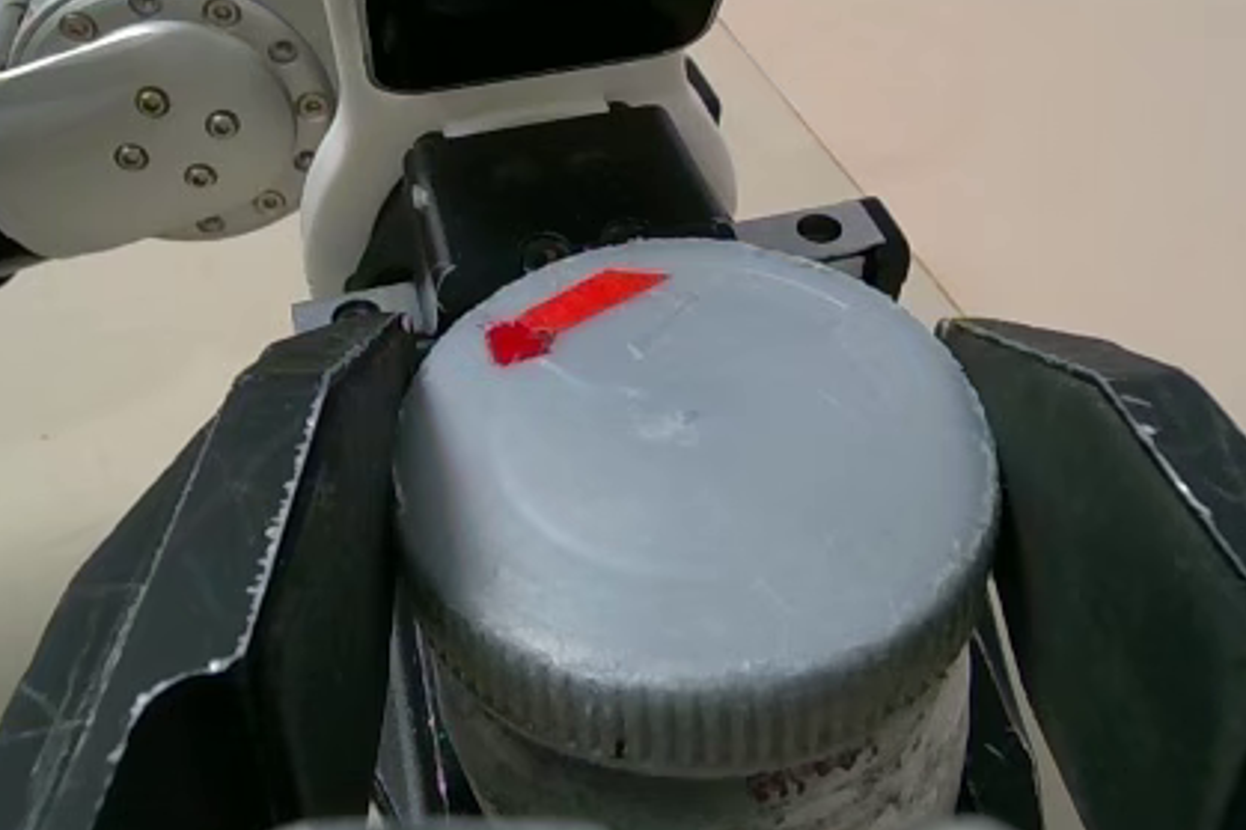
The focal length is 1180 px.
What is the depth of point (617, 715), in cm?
7.4
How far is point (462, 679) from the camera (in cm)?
8.2
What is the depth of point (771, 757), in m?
0.074
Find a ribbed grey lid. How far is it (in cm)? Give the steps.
Position in the image: (685, 495)
Endpoints: (402, 507), (994, 507)
Apparent size = 994 − 402 = 592 px
Actual size ≈ 4.3 cm
Depth = focal length × actual size ÷ apparent size = 1180 × 4.3 ÷ 592 = 8.6 cm
